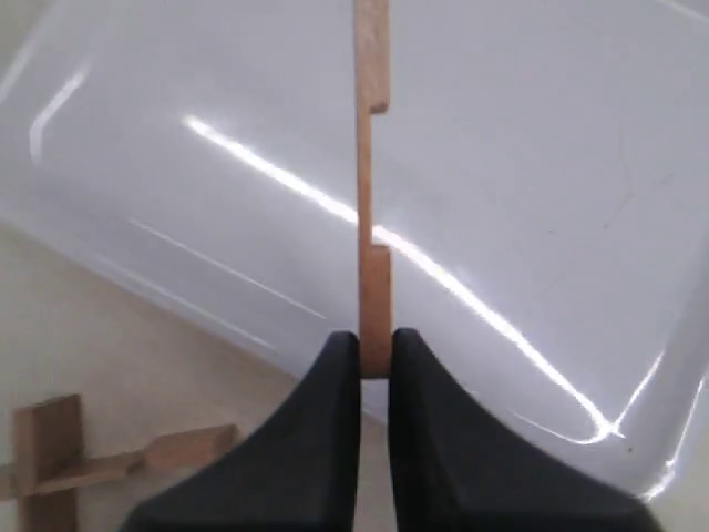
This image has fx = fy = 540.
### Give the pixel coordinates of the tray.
column 531, row 165

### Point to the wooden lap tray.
not in view

